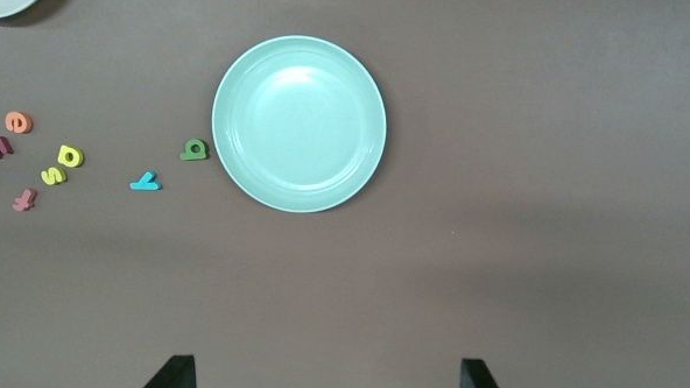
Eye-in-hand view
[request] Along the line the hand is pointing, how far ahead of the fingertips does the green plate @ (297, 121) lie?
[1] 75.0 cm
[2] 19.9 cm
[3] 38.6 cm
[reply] [3] 38.6 cm
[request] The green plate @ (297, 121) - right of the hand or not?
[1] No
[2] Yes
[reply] [1] No
